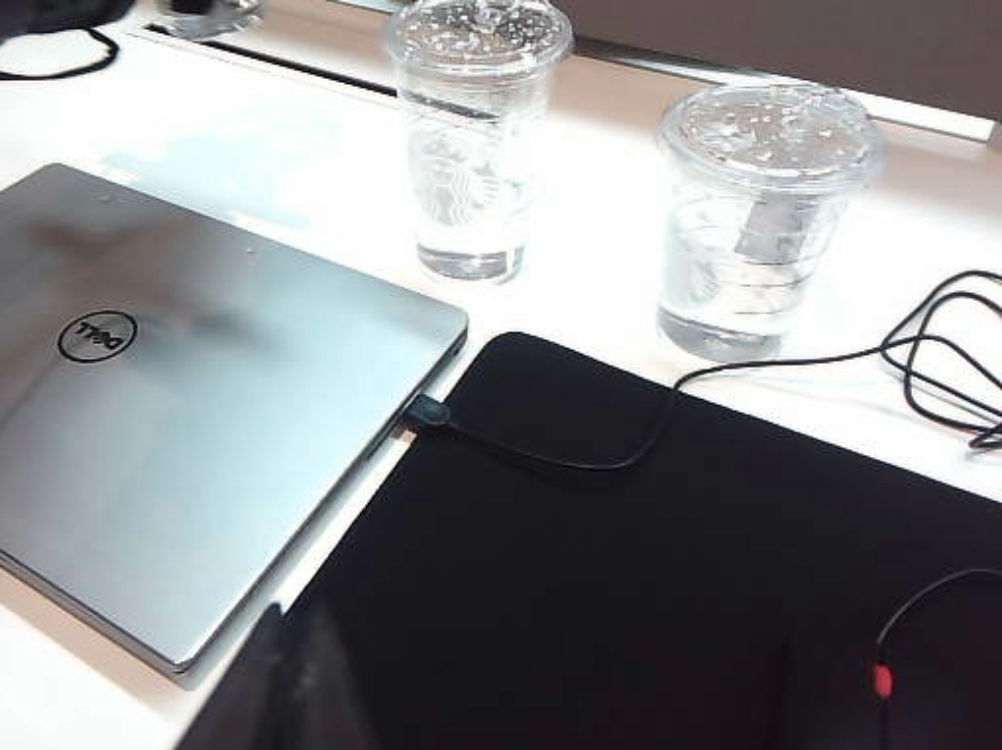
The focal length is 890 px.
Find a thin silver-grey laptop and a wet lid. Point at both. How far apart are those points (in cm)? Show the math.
Thin silver-grey laptop: at (122, 387), depth ≈ 43.5 cm
Wet lid: at (484, 28), depth ≈ 44.9 cm
Difference across the image ≈ 25.2 cm
Depth difference = 44.9 - 43.5 = 1.4 cm
Straight-line distance = sqrt(difference across the image^2 + depth difference^2) = sqrt(25.2^2 + 1.4^2) = 25.2 cm
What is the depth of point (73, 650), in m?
0.348
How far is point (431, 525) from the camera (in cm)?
38.1
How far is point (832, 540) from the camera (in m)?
0.370
